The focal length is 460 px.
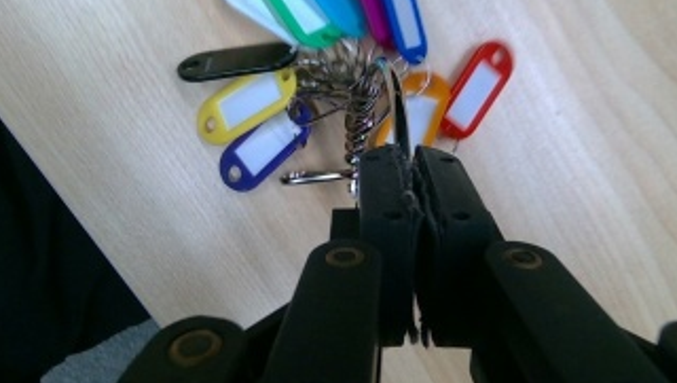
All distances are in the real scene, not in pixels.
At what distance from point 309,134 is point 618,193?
0.155 meters

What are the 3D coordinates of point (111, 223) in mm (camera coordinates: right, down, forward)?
(-98, 13, 205)

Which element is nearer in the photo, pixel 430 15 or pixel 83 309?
pixel 430 15

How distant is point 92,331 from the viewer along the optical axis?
0.929 ft

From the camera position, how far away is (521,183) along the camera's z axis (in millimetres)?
214

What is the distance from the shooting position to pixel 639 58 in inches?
8.07

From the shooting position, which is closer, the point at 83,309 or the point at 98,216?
the point at 98,216

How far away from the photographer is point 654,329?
0.239m

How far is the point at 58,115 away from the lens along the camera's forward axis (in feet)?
0.636

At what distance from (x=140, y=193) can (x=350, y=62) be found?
106mm

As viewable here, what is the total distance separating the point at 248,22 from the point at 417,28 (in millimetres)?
71

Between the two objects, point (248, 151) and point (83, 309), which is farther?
point (83, 309)

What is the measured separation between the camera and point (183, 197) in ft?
0.672

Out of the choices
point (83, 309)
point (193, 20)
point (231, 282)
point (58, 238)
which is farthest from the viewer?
point (83, 309)

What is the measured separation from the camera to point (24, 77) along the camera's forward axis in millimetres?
190

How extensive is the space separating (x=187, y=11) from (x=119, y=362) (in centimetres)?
82.6

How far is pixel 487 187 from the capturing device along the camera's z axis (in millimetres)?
214

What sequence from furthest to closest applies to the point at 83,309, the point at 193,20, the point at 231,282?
1. the point at 83,309
2. the point at 231,282
3. the point at 193,20

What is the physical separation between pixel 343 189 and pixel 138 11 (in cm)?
11.2

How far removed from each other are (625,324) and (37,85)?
300mm

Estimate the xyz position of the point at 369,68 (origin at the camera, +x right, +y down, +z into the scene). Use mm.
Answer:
(13, -51, 187)

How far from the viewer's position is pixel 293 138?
7.70 inches

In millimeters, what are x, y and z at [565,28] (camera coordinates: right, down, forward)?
(104, -74, 200)
